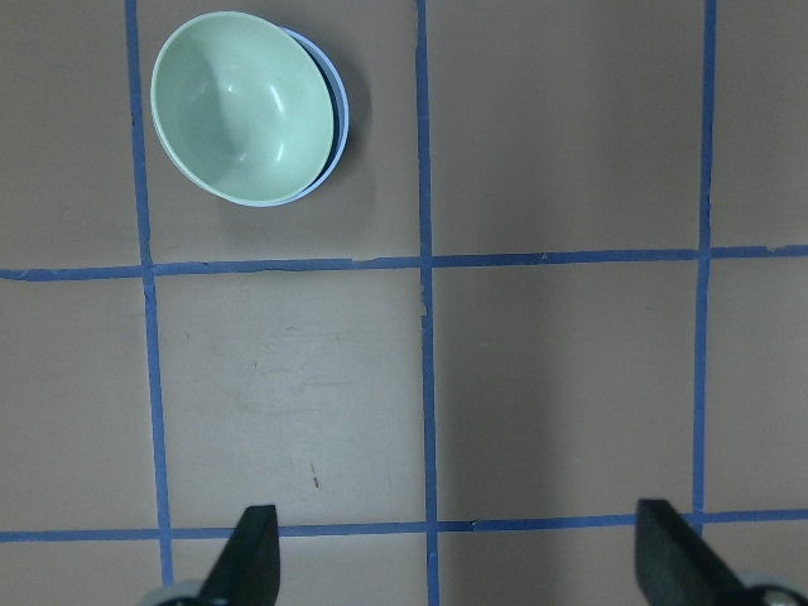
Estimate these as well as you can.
- How far ahead along the tool axis is the green bowl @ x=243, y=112 from the TCP?
- About 341 millimetres, forward only.
- The green bowl: left or right of the hand?
- Left, that's it.
- Up-down offset from the TCP line to the green bowl, per the wrist camera?
- 178 millimetres up.
